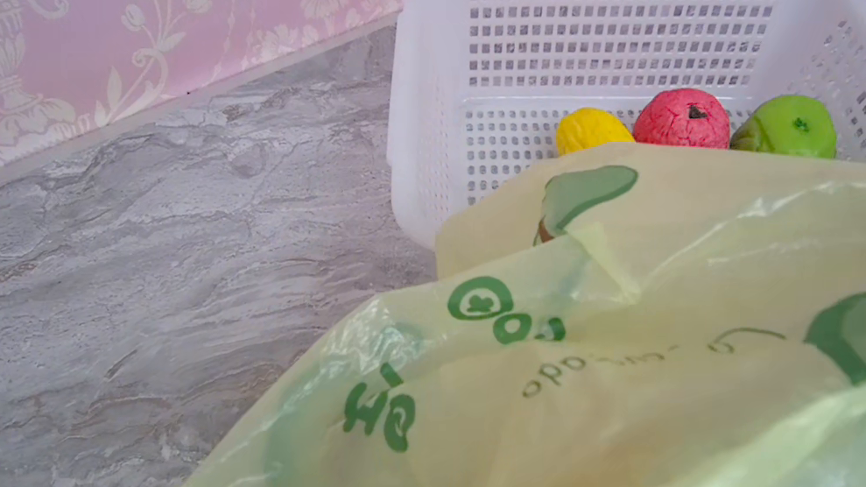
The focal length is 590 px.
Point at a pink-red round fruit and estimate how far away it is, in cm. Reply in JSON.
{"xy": [684, 118], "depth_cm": 43.4}
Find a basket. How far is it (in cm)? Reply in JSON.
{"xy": [521, 41], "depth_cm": 50.1}
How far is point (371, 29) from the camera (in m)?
0.62
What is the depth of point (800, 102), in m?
0.42
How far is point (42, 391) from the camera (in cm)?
38.4
